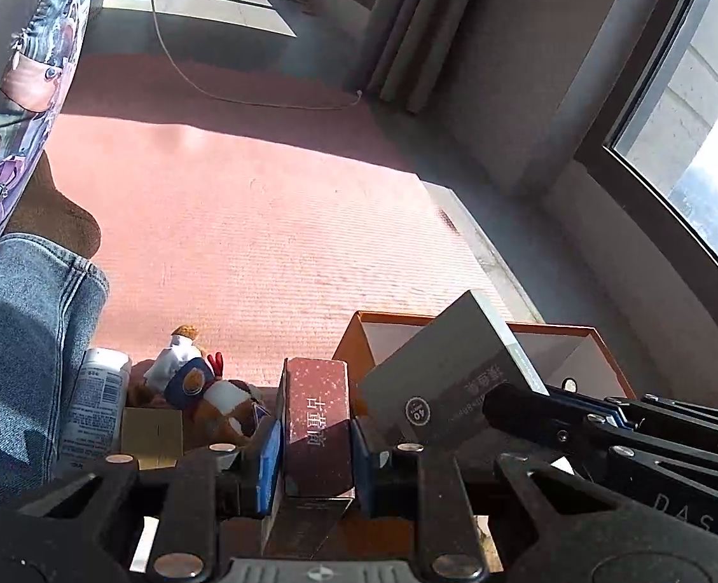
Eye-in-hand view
For this image, is the grey box seen at (449, 367) less than 400 mm away from the camera? (yes/no)
=> Yes.
dist the grey box seen at (449, 367) to the white tube seen at (98, 399)? Answer in a sentence.
=> Going straight from the grey box seen at (449, 367) to the white tube seen at (98, 399) covers 276 mm.
Give me the range from the camera to the tan carton seen at (152, 437). Answer in a sentence.
=> From the viewpoint of this photo, the tan carton seen at (152, 437) is 284 mm away.
Identify whichever of the dark red box seen at (317, 418) and the pink mat seen at (266, 221) lies farther from the camera. Answer in a sentence.
=> Between the dark red box seen at (317, 418) and the pink mat seen at (266, 221), the greater distance from the camera belongs to the pink mat.
How far away from the viewer does pixel (458, 126) sit? Answer in a sentence.
=> Seen from the camera, pixel (458, 126) lies at a depth of 1167 mm.
Estimate how far the tan carton seen at (152, 437) lies from the dark red box seen at (317, 418) in the physical scene. Answer in a sentence.
=> From the dark red box seen at (317, 418) to the tan carton seen at (152, 437) it is 196 mm.
Find the distance between the plush toy seen at (196, 380) and the camera. Answer in a sentence.
=> The plush toy seen at (196, 380) appears at a camera distance of 325 mm.
camera to the white tube seen at (98, 399) distance pls
Answer in a sentence.
=> The z-distance from the camera to the white tube seen at (98, 399) is 323 mm.
